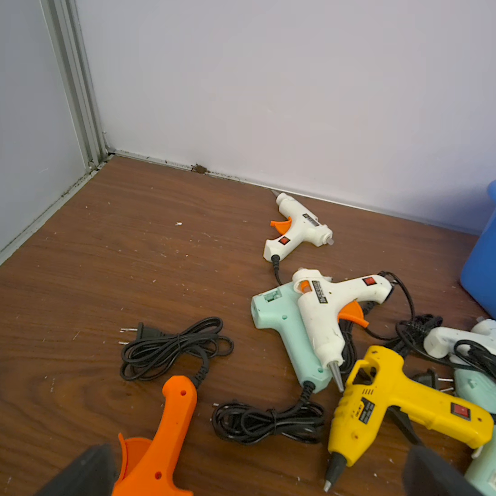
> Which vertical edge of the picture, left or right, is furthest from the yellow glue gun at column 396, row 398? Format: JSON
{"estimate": "left"}
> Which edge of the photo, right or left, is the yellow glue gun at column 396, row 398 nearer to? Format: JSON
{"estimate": "right"}
